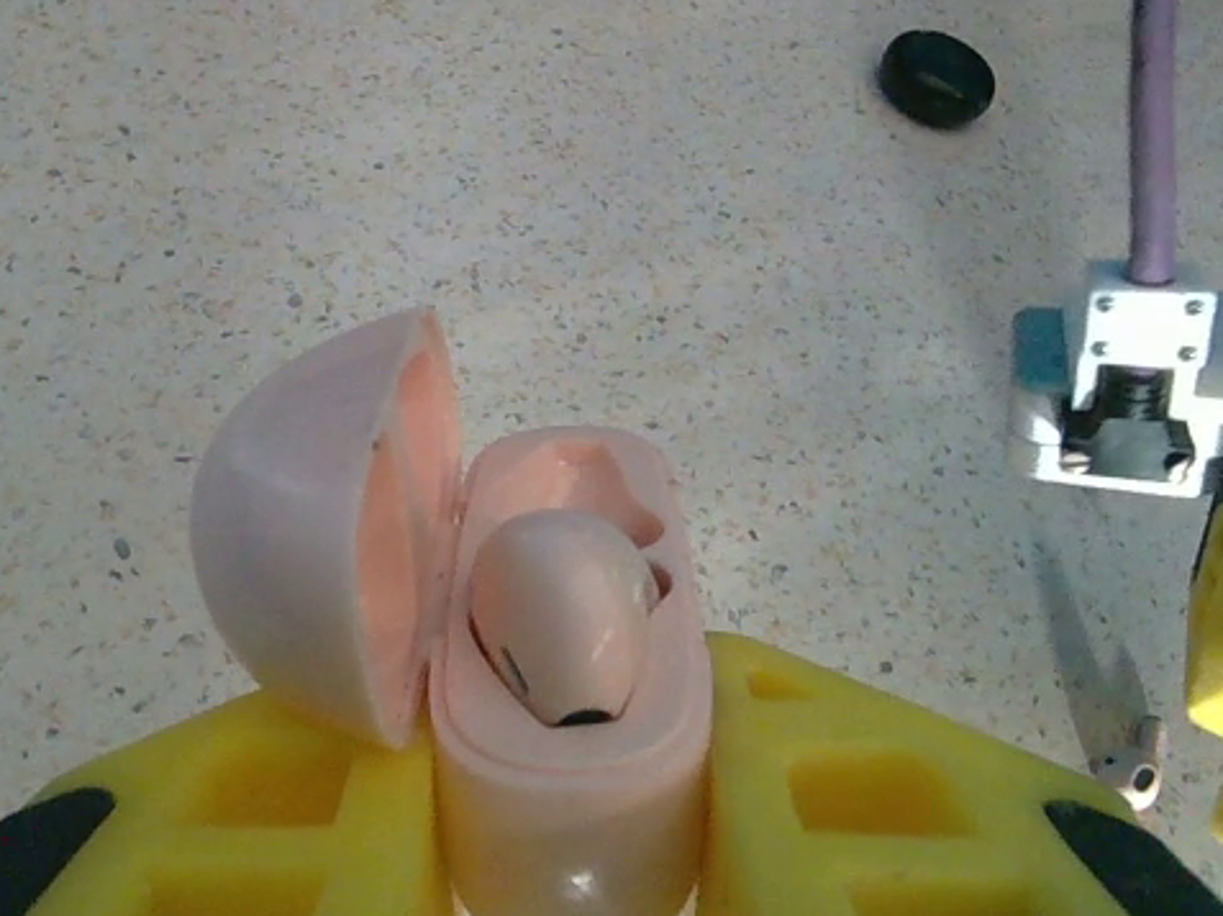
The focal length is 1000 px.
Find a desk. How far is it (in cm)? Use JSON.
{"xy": [257, 91], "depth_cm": 33.9}
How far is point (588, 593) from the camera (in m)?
0.07
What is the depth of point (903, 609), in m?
0.28
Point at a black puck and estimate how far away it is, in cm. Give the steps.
Position in the image: (939, 75)
Endpoints: (883, 54), (989, 107)
Span in the image = √((989 - 883)² + (107 - 54)²) = 119 px
Physical span ≈ 4.9 cm
Distance from the camera = focal length × physical span / span in the image = 1000 × 4.9 / 119 = 41.2 cm
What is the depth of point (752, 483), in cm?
29.0
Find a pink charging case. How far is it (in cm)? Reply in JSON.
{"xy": [575, 747], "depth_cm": 6.4}
